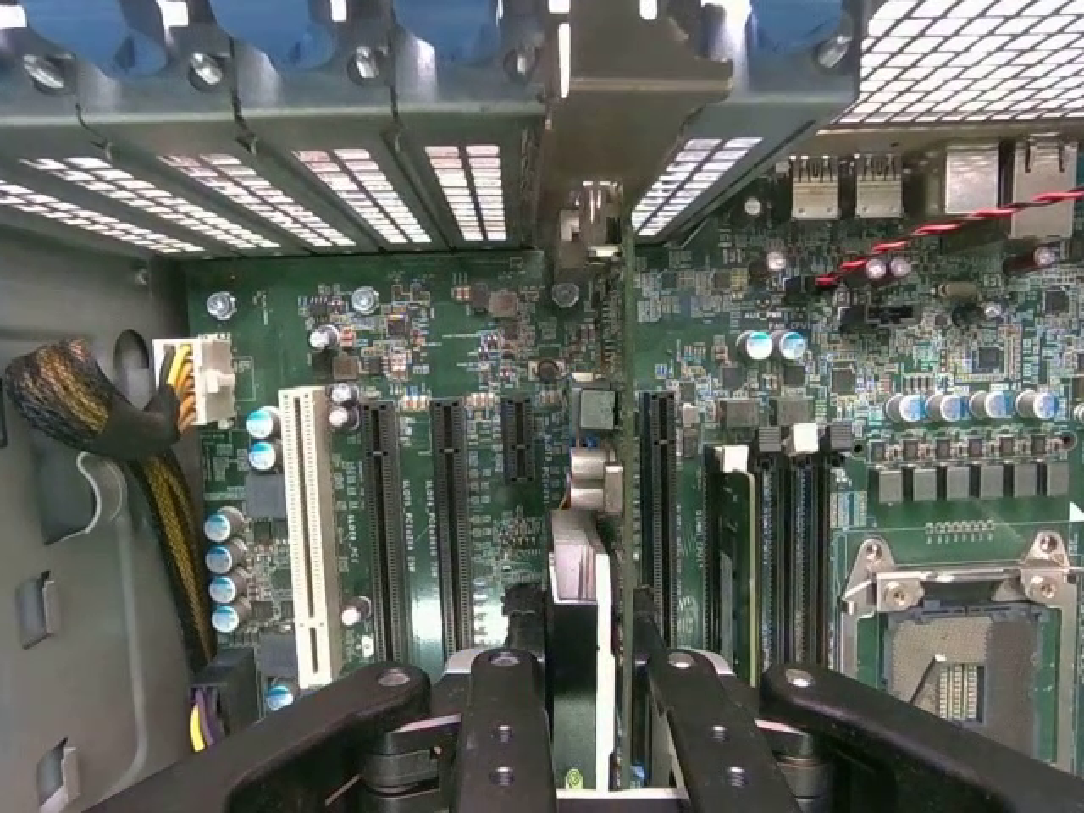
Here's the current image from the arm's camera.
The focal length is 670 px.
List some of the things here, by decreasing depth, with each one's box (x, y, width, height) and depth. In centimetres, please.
green motherboard: [185, 213, 899, 558], 19.7 cm
red twisted wire: [816, 186, 268, 102], 17.1 cm
black braided cable bundle: [5, 339, 210, 335], 12.7 cm

